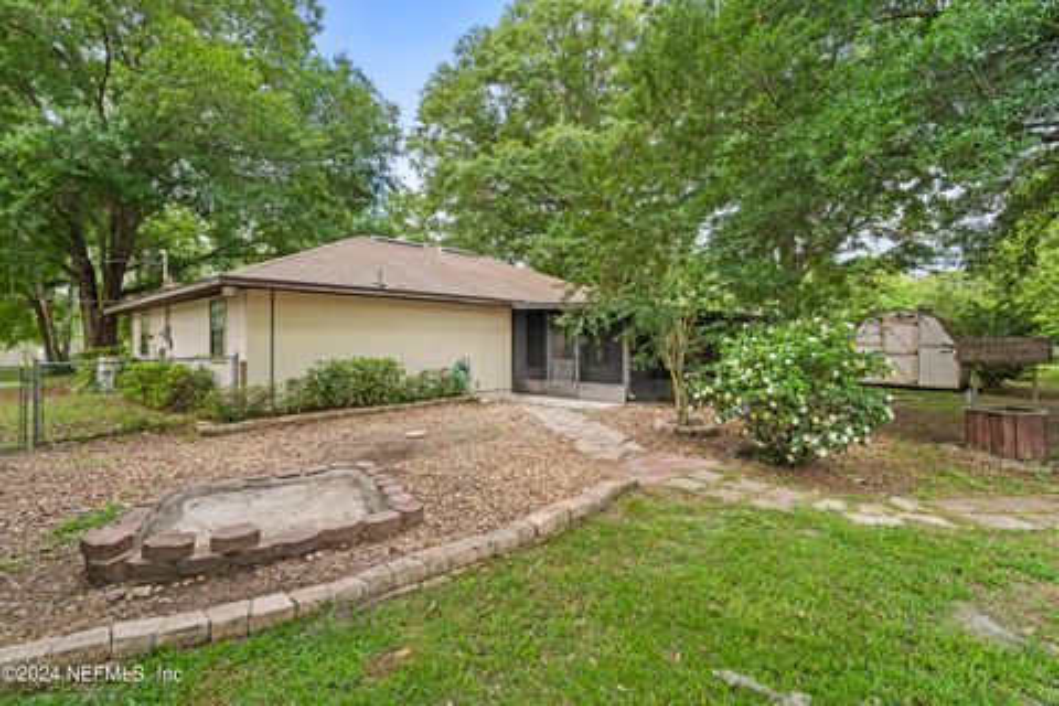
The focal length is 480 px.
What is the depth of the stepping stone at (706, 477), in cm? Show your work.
Endpoints: (690, 472), (720, 480)
Physical span ≈ 31.1 cm
Span in the image = √((720 − 690)² + (480 − 472)²) = 31 px
Distance from the camera = focal length × physical span / span in the image = 480 × 31.1 / 31 = 481.5 cm
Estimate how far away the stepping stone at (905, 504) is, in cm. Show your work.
Endpoints: (888, 500), (921, 508)
Physical span ≈ 30.0 cm
Span in the image = √((921 − 888)² + (508 − 500)²) = 34 px
Distance from the camera = focal length × physical span / span in the image = 480 × 30.0 / 34 = 423.5 cm
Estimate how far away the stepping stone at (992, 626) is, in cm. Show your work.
Endpoints: (956, 608), (1020, 644)
Physical span ≈ 36.1 cm
Span in the image = √((1020 − 956)² + (644 − 608)²) = 73 px
Distance from the camera = focal length × physical span / span in the image = 480 × 36.1 / 73 = 237.4 cm
